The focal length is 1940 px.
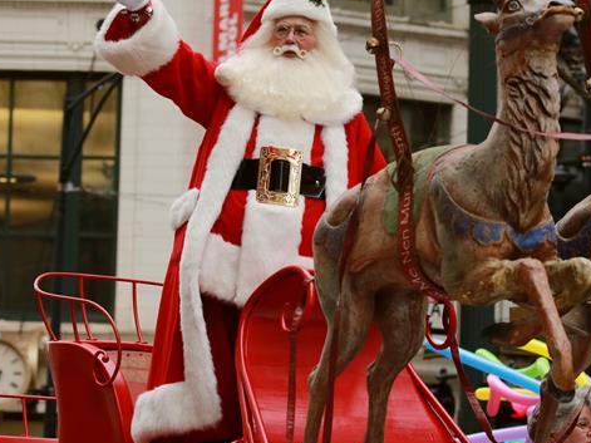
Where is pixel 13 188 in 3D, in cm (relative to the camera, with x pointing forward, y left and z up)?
(2393, 348, 40)

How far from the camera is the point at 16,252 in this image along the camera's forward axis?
78.0 ft

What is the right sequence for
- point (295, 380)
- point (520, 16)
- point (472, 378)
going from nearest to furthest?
point (520, 16)
point (295, 380)
point (472, 378)

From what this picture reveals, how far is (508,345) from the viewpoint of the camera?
6.60 meters

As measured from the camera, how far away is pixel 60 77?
2396cm

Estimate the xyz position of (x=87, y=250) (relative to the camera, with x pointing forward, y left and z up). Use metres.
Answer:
(23.76, 2.55, -0.35)

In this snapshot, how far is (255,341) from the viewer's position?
756cm

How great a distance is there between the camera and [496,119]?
5854 mm

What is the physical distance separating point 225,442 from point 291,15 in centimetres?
185

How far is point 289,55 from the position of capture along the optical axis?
8218 millimetres

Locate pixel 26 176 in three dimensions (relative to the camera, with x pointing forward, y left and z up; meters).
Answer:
(23.90, 3.30, 0.56)

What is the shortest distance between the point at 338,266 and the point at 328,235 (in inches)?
4.8

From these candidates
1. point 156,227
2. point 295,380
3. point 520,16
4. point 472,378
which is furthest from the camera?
point 156,227

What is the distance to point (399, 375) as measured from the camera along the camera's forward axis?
761 cm

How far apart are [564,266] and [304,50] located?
2737 millimetres

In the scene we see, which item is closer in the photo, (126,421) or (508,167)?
(508,167)

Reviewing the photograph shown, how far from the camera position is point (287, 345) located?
7.60m

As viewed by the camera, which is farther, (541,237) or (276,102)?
(276,102)

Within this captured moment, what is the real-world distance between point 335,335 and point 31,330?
16879 mm

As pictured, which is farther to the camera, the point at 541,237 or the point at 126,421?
the point at 126,421

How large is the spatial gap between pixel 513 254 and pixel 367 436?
3.66 feet

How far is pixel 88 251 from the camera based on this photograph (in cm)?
2376

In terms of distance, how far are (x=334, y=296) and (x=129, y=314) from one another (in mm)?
17138
